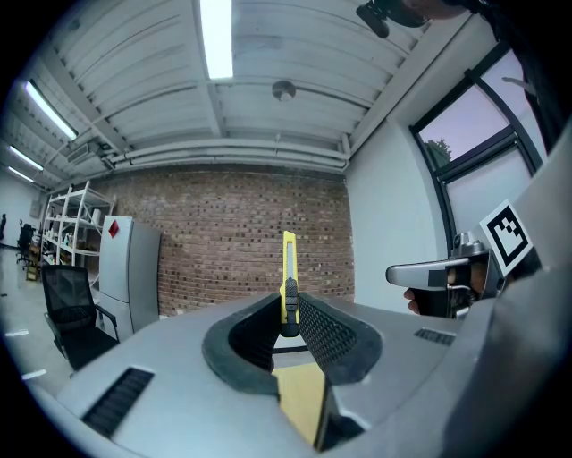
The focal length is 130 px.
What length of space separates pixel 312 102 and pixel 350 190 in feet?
4.26

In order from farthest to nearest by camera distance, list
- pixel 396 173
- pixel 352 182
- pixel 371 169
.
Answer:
pixel 352 182 > pixel 371 169 > pixel 396 173

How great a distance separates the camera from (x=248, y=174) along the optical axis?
1.75m

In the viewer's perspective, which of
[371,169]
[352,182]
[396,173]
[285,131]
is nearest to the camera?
[396,173]

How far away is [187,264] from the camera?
4.491ft

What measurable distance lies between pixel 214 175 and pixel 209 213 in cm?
54.5

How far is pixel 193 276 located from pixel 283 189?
159.3 cm

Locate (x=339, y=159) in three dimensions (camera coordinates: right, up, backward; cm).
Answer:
(69.3, 91.9, -166.4)

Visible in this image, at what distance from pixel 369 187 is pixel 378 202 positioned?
10.10 inches

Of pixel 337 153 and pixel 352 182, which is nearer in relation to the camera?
pixel 337 153

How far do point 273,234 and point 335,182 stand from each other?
1.24m

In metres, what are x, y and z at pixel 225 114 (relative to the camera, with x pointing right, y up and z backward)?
(-0.763, 1.381, -1.275)

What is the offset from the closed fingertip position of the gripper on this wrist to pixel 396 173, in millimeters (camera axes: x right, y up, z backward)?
(1061, 579, -966)

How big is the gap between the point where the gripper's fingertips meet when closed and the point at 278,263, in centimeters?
152.5

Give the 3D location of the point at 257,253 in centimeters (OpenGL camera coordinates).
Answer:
(-35.9, -31.4, -156.0)

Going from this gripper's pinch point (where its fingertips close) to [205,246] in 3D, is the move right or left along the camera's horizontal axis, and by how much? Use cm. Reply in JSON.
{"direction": "left", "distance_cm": 99.9}

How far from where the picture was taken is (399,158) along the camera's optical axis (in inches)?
39.60

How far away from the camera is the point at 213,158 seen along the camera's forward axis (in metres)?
1.56

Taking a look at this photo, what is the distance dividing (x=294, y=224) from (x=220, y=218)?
932mm

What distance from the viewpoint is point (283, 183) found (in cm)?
181.1

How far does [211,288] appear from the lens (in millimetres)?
1372

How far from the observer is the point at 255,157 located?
5.381 ft

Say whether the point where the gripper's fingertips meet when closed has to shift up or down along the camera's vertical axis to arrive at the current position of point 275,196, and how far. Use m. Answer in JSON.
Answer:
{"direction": "up", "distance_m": 0.459}

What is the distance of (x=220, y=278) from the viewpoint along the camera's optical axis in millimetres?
1418

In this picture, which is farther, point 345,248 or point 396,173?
point 345,248

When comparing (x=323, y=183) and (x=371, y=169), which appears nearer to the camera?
(x=371, y=169)

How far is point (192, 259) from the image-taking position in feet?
4.57
